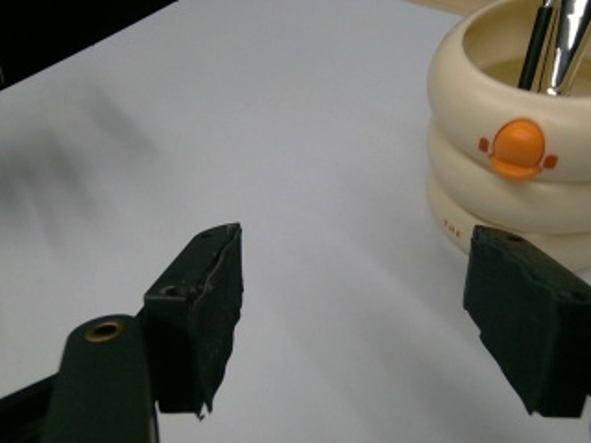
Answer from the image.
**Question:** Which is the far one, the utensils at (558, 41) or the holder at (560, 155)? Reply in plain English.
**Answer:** The utensils is deeper.

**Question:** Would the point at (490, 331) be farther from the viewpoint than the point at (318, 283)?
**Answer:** no

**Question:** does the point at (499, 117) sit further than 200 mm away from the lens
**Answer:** no

